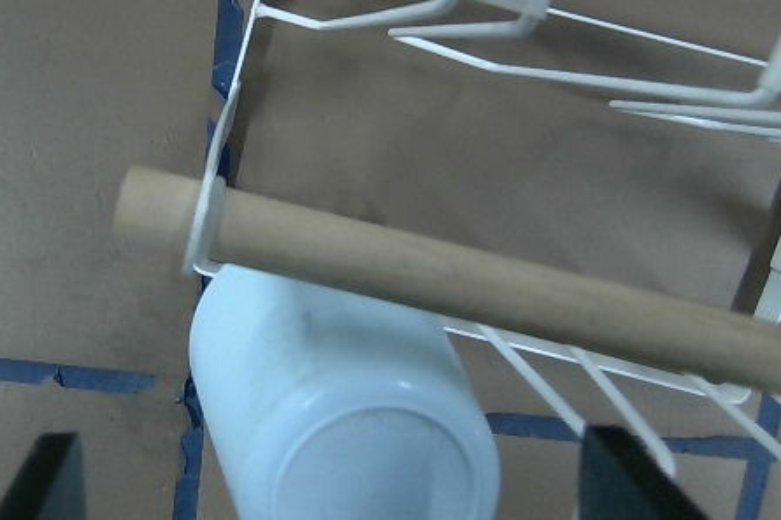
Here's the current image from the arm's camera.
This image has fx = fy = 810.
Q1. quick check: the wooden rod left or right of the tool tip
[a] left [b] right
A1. b

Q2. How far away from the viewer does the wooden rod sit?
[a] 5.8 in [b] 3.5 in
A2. a

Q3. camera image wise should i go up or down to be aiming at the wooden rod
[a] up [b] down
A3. a

